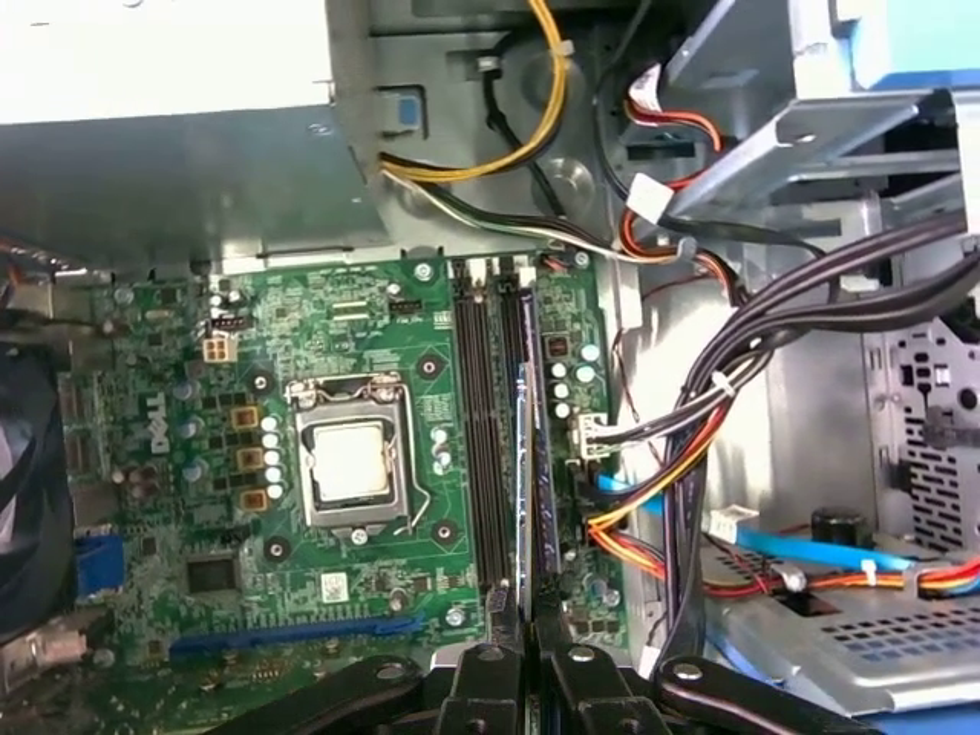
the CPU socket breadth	4.9 cm.
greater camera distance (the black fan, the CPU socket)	The CPU socket.
